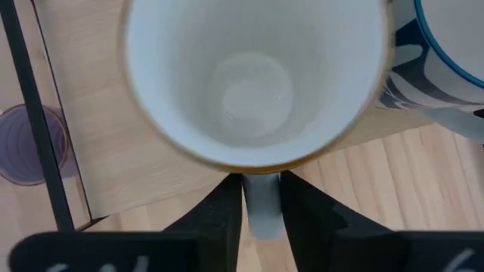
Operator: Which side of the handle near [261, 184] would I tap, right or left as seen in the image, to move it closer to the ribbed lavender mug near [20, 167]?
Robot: Right
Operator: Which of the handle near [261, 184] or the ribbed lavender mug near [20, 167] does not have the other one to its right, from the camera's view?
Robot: The handle
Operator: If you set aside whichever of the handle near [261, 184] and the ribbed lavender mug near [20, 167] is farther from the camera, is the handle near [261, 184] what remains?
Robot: Yes
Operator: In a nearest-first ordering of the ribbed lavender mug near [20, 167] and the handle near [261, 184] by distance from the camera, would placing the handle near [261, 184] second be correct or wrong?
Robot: Wrong
